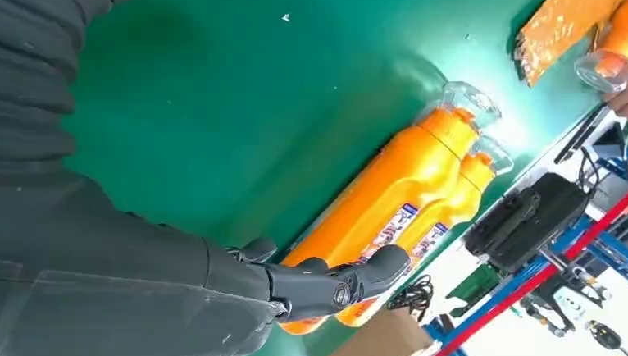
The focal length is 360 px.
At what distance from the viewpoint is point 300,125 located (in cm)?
26.8

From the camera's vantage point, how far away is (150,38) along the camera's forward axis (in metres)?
0.171

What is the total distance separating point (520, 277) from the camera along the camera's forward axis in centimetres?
216.8

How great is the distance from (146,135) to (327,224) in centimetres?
18.1

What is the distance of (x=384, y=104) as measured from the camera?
0.308m

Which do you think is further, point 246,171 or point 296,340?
point 296,340

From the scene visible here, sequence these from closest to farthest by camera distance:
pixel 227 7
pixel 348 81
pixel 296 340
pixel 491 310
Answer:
1. pixel 227 7
2. pixel 348 81
3. pixel 296 340
4. pixel 491 310

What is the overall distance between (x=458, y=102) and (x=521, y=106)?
226 mm

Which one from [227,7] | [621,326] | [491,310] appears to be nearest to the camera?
[227,7]

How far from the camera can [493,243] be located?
0.741m

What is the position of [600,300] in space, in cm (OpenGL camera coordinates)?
(277.7, -118.9, -338.0)

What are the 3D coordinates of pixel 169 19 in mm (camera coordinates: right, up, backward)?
(-70, 76, -170)

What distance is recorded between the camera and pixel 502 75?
0.388 metres

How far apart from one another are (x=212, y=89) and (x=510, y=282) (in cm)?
246.8

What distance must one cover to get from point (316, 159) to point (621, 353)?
447.0 cm

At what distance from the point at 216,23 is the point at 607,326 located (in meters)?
4.472

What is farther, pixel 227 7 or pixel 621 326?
pixel 621 326

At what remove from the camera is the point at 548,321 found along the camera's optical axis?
3.439 meters

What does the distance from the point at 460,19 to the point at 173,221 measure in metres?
0.277

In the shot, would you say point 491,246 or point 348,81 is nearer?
point 348,81

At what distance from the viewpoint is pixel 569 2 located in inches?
13.74

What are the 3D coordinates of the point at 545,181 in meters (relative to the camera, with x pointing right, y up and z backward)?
(0.551, -0.009, -0.831)

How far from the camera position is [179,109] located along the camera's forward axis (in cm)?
20.5
